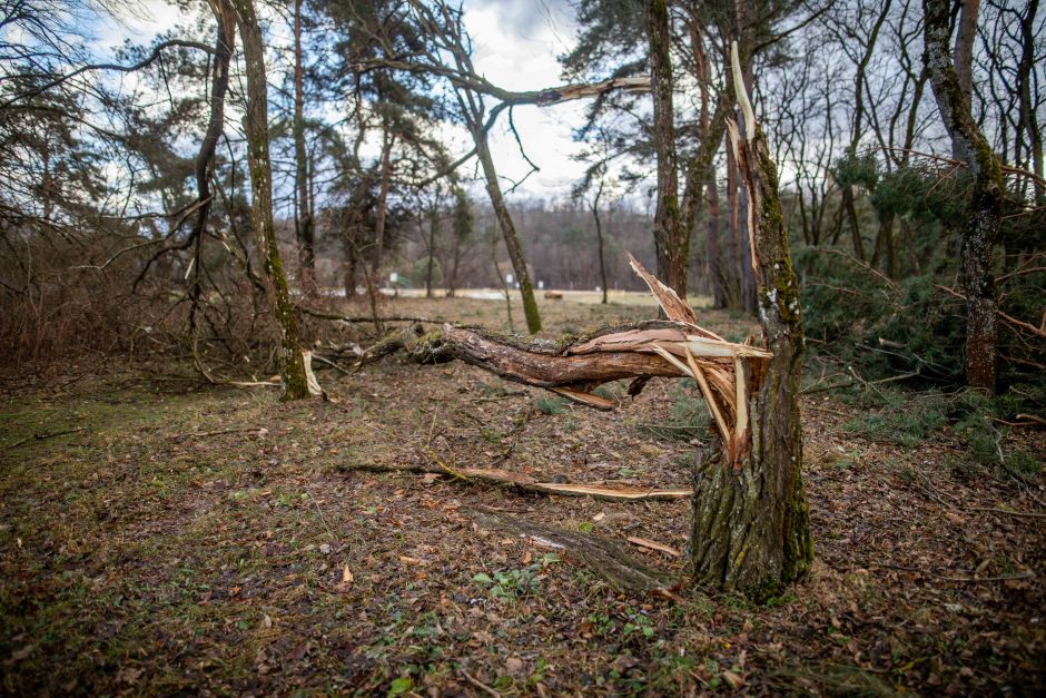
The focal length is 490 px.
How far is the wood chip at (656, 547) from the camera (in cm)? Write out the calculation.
Endpoints: (626, 537), (680, 554)
Physical size ~ 37.8 cm
Apparent size = sqrt((680 - 626)**2 + (554 - 537)**2) = 57 px
Distance = focal length * physical size / apparent size = 490 * 37.8 / 57 = 324.9 cm
